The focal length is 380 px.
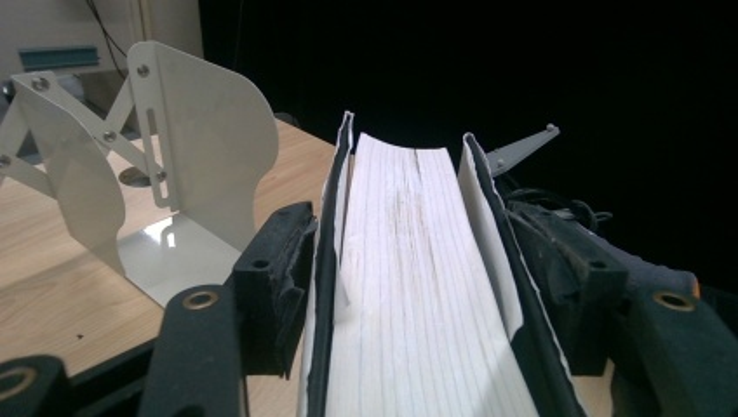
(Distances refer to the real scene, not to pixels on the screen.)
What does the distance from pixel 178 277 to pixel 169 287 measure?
13 millimetres

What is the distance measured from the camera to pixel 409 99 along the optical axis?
1.10 m

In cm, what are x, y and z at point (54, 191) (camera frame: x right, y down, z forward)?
(-24.0, -1.3, 28.6)

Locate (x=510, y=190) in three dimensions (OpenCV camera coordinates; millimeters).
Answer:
(120, -16, 320)

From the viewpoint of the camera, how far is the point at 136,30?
1398mm

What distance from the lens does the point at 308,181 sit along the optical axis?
1.613ft

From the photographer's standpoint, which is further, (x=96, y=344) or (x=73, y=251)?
(x=73, y=251)

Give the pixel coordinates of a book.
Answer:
(408,287)

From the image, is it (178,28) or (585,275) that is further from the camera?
(178,28)

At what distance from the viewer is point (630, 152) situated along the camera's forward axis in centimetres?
71.0

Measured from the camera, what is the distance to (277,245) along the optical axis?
80 mm

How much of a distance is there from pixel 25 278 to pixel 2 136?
11.6 cm

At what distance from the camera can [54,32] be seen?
3.985 ft

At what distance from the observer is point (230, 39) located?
1.38 meters

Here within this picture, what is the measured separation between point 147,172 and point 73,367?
172mm

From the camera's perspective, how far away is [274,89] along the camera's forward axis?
160.9 cm

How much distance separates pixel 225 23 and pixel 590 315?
5.152 ft

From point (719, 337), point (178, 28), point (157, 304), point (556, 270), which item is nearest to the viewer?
point (719, 337)
